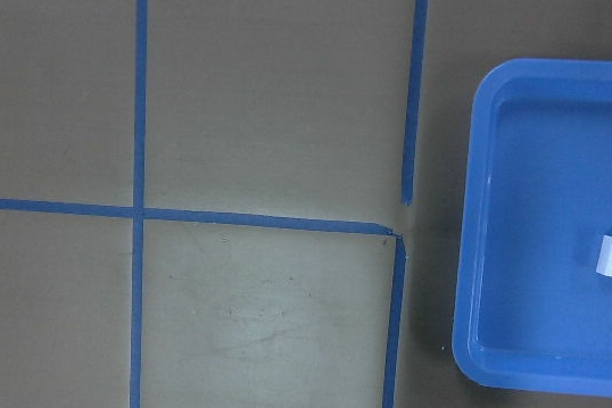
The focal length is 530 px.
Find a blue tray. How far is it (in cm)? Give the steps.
Pixel: (581, 148)
Edge pixels: (572, 392), (586, 62)
Span in the image = sqrt((586 - 572)^2 + (392 - 62)^2) = 330 px
Actual span: about 26.5 cm
Distance from the camera = focal length * actual span / span in the image = 530 * 26.5 / 330 = 42.6 cm
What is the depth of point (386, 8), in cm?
44.1
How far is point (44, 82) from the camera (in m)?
0.475
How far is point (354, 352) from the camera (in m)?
0.482
